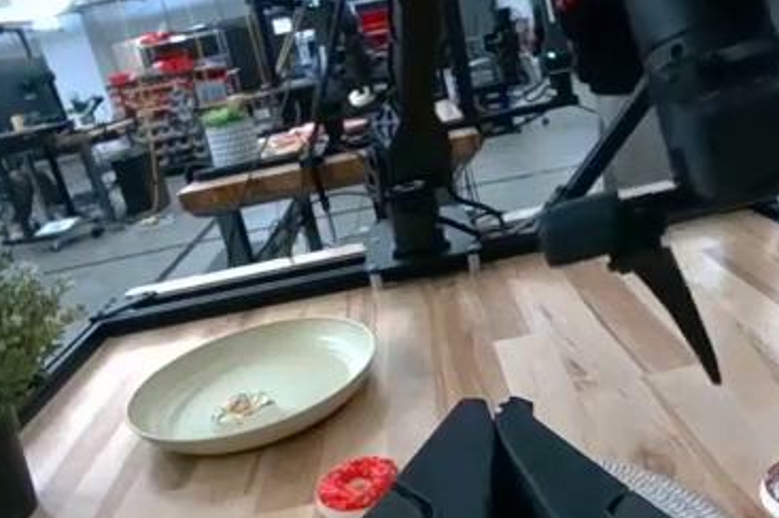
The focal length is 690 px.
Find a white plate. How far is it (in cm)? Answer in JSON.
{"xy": [300, 357], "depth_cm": 62.6}
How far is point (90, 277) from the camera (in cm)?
341.2
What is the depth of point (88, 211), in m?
4.20
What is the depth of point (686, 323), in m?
0.34
